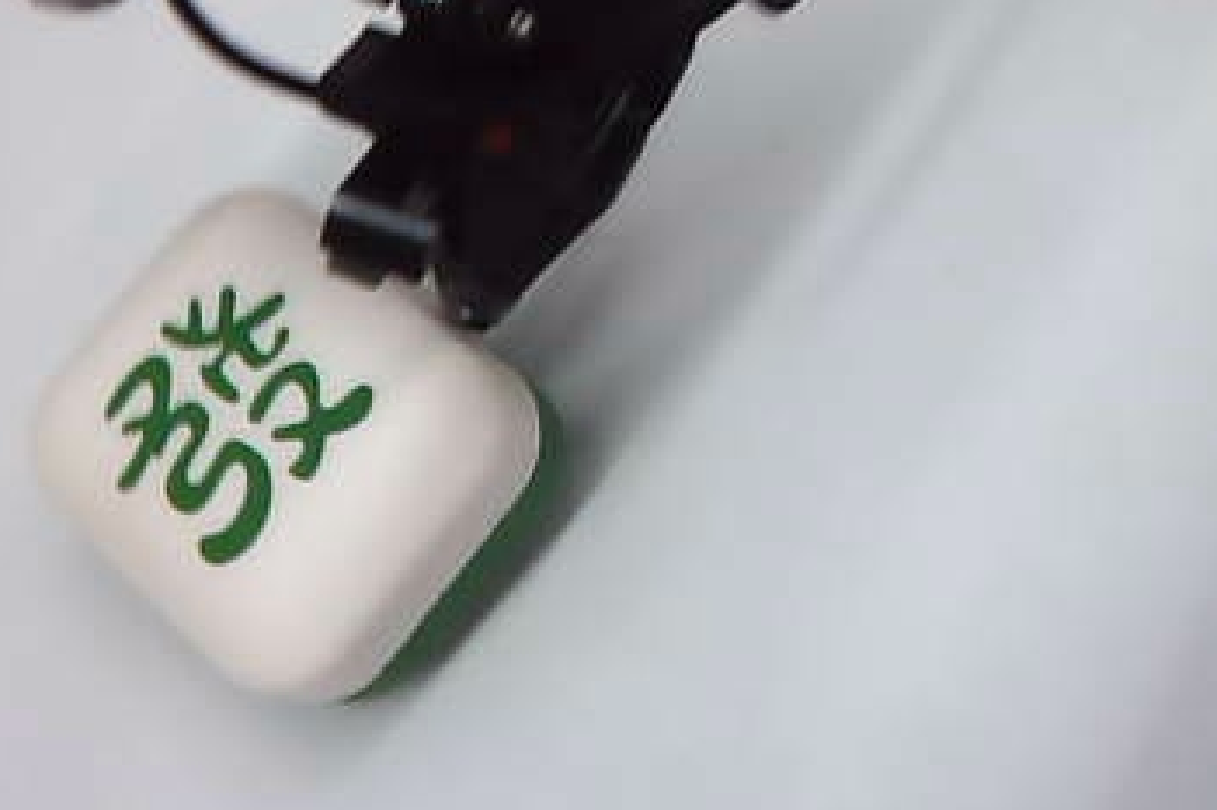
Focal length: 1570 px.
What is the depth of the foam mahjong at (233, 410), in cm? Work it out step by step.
True size ≈ 10.2 cm
Opposite edges: (112, 311), (450, 589)
Apparent size = √((450 - 112)² + (589 - 311)²) = 438 px
Distance from the camera = focal length · true size / apparent size = 1570 · 10.2 / 438 = 36.6 cm
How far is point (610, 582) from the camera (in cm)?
37.9
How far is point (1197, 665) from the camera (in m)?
0.36
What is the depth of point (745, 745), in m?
0.36
